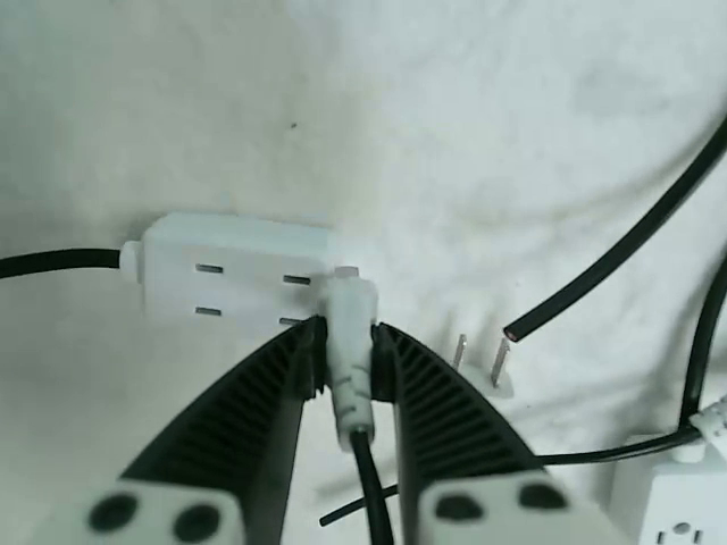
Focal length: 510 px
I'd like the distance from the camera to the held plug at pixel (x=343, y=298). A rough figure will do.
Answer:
The camera sees the held plug at pixel (x=343, y=298) at a depth of 14 cm.
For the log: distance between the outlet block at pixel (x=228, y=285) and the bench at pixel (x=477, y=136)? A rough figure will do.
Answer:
The outlet block at pixel (x=228, y=285) and the bench at pixel (x=477, y=136) sit about 8 cm from each other.
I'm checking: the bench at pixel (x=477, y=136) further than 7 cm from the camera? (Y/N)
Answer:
Y
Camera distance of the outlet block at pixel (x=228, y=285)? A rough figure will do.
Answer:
The z-distance from the camera to the outlet block at pixel (x=228, y=285) is 15 cm.
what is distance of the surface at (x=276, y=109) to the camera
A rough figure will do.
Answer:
From the viewpoint of this photo, the surface at (x=276, y=109) is 13 cm away.
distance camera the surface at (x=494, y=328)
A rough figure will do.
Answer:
The estimated depth of the surface at (x=494, y=328) from the camera is 16 cm.
